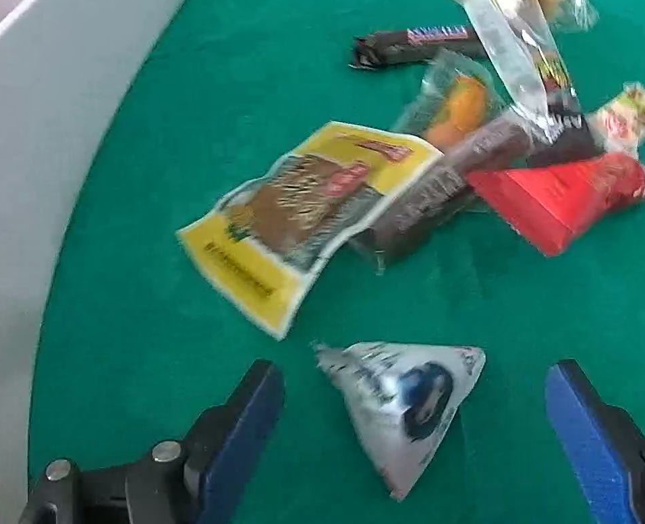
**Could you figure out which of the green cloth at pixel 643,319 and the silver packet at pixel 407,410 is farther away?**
the green cloth

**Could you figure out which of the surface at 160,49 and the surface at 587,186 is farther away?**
the surface at 160,49

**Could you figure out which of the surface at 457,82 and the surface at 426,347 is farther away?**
the surface at 457,82

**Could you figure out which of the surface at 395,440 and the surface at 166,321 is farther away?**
the surface at 166,321

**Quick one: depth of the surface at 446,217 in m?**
0.167m

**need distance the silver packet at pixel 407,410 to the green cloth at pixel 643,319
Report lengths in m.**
0.121m

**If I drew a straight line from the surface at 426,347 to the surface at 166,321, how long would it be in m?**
0.102m

